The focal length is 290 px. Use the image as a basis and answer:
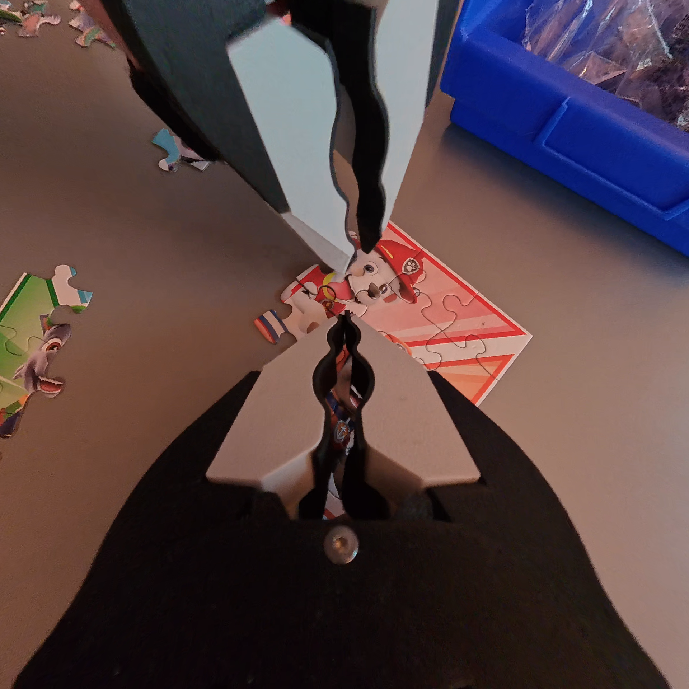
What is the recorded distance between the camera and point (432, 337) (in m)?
0.16

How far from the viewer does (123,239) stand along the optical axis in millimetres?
163

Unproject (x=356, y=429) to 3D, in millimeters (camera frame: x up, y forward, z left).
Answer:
(-22, 76, -3)

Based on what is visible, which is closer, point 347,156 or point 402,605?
point 402,605

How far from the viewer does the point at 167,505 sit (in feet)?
0.19

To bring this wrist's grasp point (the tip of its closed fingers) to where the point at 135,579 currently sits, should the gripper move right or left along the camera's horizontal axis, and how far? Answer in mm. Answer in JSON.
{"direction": "left", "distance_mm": 35}

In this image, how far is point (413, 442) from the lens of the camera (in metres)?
0.07

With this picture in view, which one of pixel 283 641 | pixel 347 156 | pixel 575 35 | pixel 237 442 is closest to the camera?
pixel 283 641

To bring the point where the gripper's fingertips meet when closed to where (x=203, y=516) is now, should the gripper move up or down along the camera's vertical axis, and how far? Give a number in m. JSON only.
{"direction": "down", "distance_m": 0.049}

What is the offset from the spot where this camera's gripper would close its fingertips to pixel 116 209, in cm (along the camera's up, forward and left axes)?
(6.4, 1.5, 13.3)

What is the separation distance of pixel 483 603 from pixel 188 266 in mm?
179

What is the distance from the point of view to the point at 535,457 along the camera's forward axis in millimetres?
143

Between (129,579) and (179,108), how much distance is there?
0.295 feet

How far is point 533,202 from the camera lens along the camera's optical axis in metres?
0.18

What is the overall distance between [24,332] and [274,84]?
0.18m

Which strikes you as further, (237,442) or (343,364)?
(343,364)

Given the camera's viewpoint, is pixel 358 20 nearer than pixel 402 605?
No

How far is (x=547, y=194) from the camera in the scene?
183 mm

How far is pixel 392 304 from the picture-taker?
6.33 inches

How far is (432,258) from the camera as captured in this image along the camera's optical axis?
0.553 ft

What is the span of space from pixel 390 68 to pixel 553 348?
0.15 metres

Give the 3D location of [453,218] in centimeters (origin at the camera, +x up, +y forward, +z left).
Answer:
(7.7, 17.6, -6.6)

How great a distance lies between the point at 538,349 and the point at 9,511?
265mm

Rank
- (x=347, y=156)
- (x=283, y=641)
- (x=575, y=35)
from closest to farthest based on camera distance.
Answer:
(x=283, y=641)
(x=347, y=156)
(x=575, y=35)

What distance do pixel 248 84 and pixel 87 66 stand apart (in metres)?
0.23

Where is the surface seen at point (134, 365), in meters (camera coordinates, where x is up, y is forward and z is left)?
(-0.011, 0.146, 0.106)

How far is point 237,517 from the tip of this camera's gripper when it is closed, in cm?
11.0
